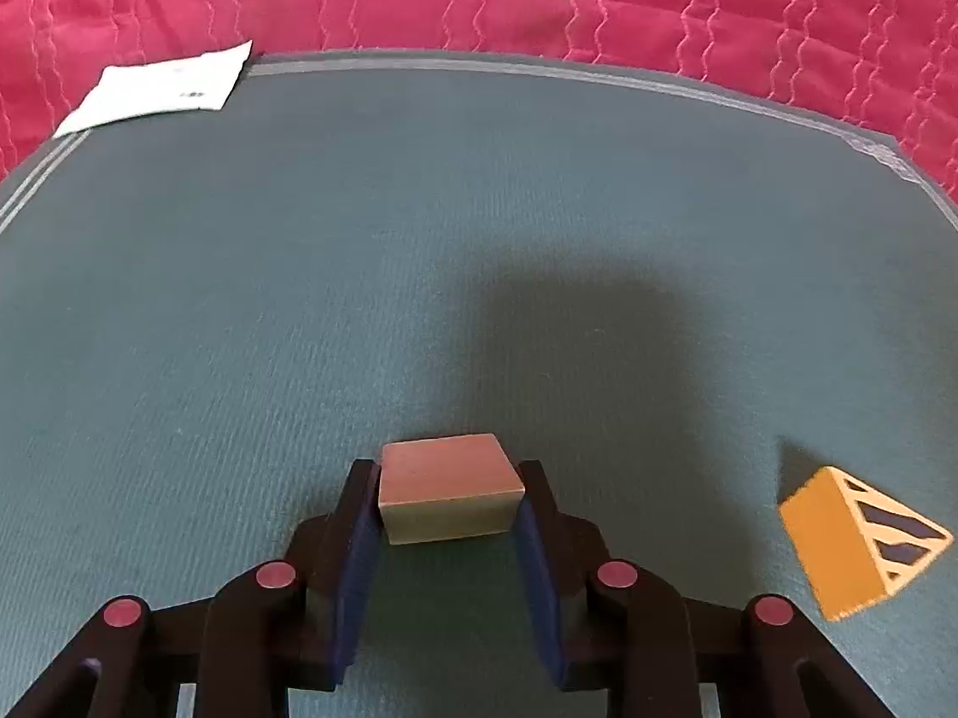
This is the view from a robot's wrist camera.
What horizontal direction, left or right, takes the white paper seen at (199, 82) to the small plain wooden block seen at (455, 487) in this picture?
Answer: Right
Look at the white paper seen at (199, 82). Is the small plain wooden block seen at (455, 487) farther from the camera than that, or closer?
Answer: Closer
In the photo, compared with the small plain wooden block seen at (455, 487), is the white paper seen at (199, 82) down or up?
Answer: Up
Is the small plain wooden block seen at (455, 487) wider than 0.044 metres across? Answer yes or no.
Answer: No
